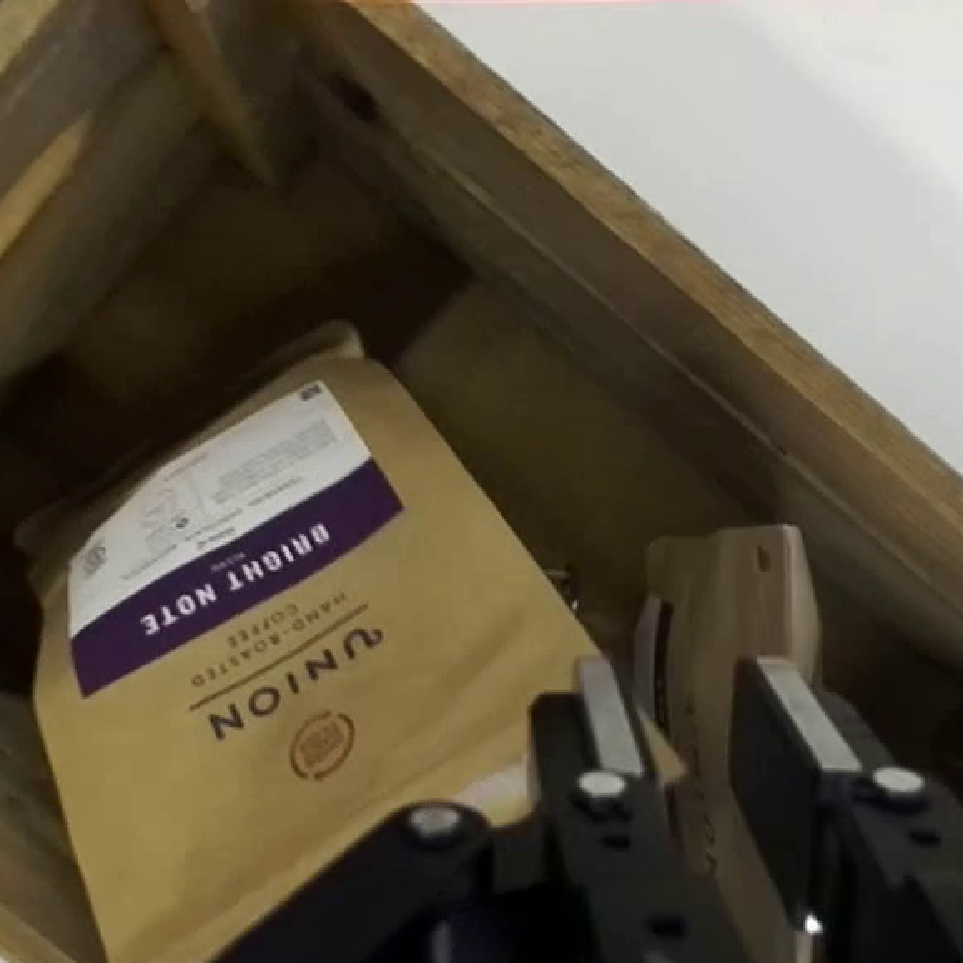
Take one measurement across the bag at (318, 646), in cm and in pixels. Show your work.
Real span ≈ 13.0 cm
Endpoints: (67, 828), (499, 517)
Span in pixels = √((499 − 67)² + (828 − 517)²) = 532 px
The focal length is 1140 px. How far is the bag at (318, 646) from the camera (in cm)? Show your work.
Distance from the camera = focal length × real span / span in pixels = 1140 × 13.0 / 532 = 27.9 cm
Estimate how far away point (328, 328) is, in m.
0.353
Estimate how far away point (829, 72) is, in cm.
38.8
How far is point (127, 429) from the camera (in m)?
0.383
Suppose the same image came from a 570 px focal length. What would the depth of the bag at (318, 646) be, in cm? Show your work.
Distance from the camera = focal length × real span / span in pixels = 570 × 13.0 / 532 = 13.9 cm
